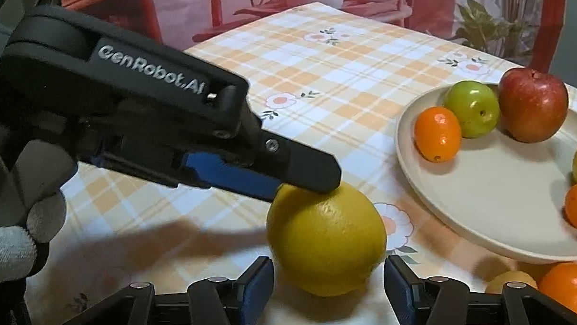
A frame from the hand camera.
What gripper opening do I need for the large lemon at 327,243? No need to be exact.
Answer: 5 cm
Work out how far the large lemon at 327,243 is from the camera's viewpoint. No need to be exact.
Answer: 15 cm
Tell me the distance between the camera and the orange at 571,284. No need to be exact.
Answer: 14 cm
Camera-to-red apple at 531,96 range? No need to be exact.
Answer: 23 cm
